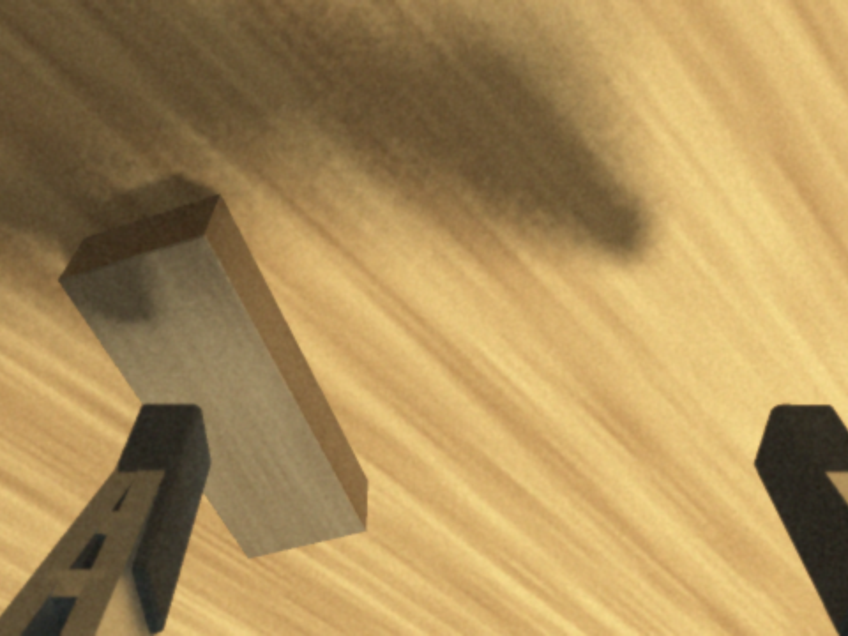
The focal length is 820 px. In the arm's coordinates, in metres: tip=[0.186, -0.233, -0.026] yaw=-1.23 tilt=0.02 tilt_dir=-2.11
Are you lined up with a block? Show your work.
Block: pixel (227, 361)
Going straight down, the gripper lands at: (461, 273)
Error right in the image ≈ -0.040 m
Error up in the image ≈ -0.008 m
Image right, in the arm's axes = (cos(yaw), sin(yaw)) = (cos(-1.23), sin(-1.23)) = (0.334, -0.942)
Image up, in the arm's axes = (-sin(yaw), cos(yaw)) = (0.942, 0.334)
Move = error right · image right + error up · image up = -0.040 · (0.334, -0.942) + (-0.008) · (0.942, 0.334) = (-0.021, 0.035) m
Goal = tip + move = (0.186, -0.233) + (-0.021, 0.035) = (0.165, -0.198) m
Distance to move = √((-0.021)² + 0.035²) = 0.041 m
Lined up (within 0.02 m)? 0.041 ≥ 0.02, so no
